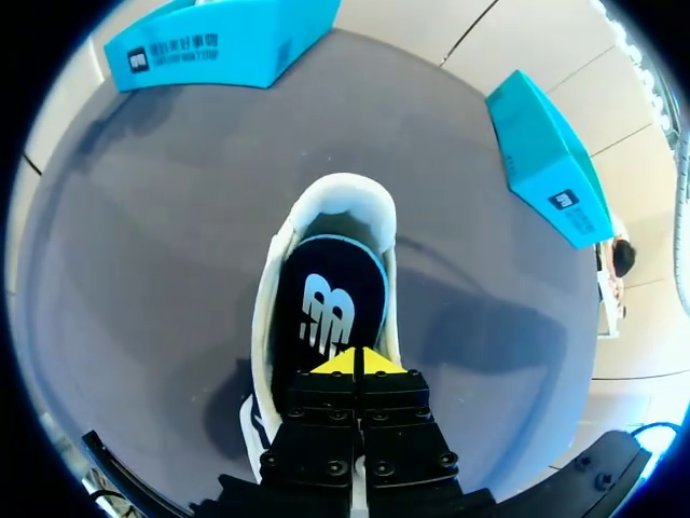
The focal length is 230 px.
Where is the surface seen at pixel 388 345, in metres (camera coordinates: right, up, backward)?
(0.015, -0.040, -0.109)

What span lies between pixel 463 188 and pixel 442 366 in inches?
8.99

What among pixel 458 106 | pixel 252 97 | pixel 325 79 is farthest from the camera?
pixel 458 106

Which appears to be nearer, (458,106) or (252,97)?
(252,97)

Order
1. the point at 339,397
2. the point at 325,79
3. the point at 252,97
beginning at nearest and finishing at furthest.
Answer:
the point at 339,397, the point at 252,97, the point at 325,79

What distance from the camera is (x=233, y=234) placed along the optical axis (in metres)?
0.178

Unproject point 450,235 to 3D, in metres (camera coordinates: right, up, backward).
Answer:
(0.106, 0.035, -0.250)

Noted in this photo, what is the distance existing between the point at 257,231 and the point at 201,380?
0.476 ft

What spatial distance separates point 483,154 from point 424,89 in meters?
0.164

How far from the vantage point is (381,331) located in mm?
109

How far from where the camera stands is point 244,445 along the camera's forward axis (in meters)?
0.140

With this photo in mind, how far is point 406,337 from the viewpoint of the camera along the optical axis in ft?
0.688

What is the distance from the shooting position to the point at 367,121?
0.815ft

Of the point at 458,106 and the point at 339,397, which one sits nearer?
the point at 339,397

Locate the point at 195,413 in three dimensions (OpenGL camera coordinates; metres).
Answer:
(-0.150, -0.136, -0.133)

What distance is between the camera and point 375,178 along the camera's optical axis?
9.16 inches

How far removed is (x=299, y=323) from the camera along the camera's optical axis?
4.25 inches

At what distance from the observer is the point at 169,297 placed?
0.148 m

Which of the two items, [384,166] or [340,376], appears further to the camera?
[384,166]

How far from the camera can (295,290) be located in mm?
106

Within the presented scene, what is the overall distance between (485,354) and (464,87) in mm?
558

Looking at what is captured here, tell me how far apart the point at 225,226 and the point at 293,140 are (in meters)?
0.117

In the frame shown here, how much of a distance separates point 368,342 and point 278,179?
0.173 m
